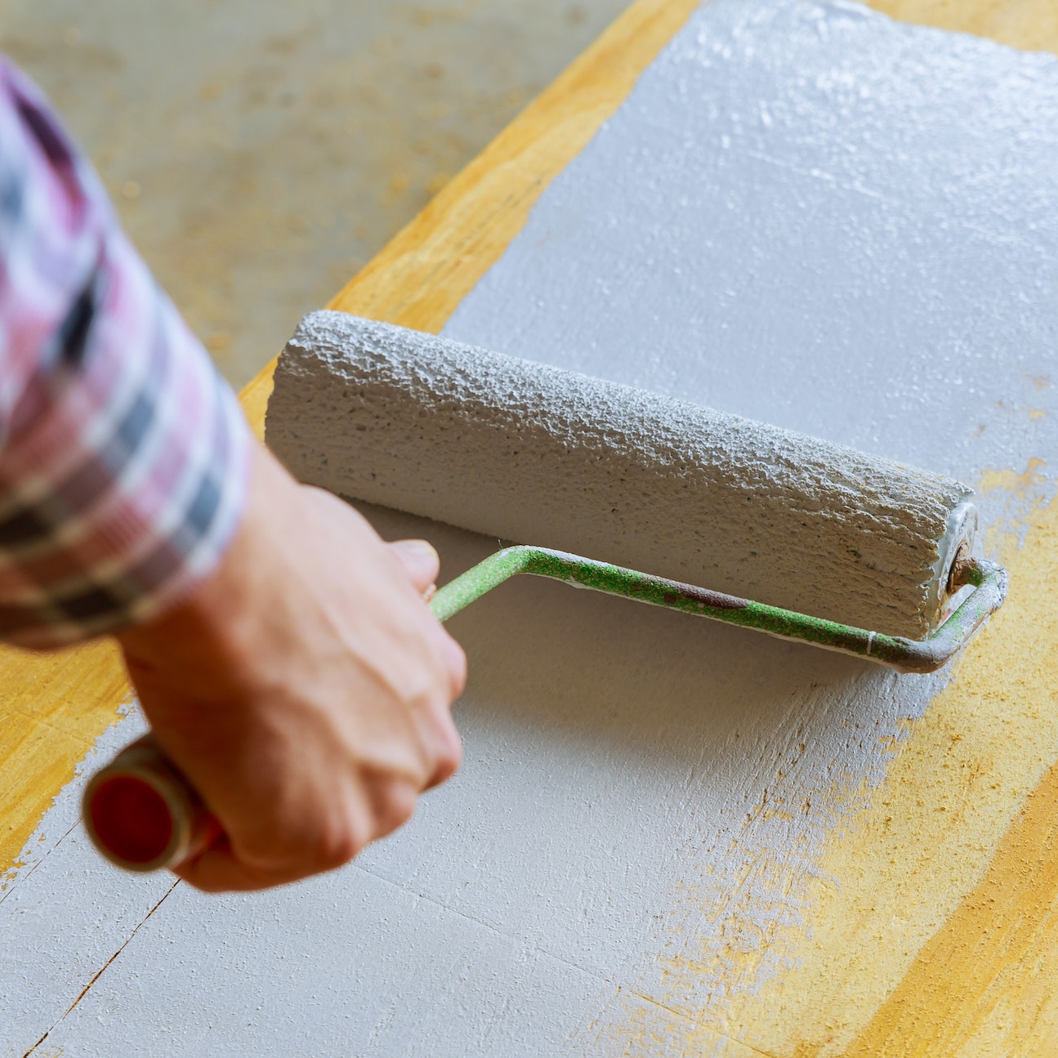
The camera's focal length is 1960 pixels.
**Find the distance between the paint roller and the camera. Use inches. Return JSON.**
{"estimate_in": 24.6}

